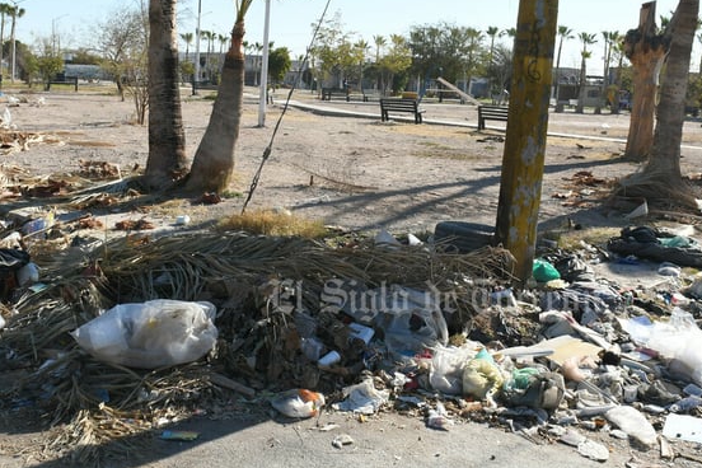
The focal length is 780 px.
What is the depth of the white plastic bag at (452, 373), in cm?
481.2
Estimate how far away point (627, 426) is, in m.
4.383
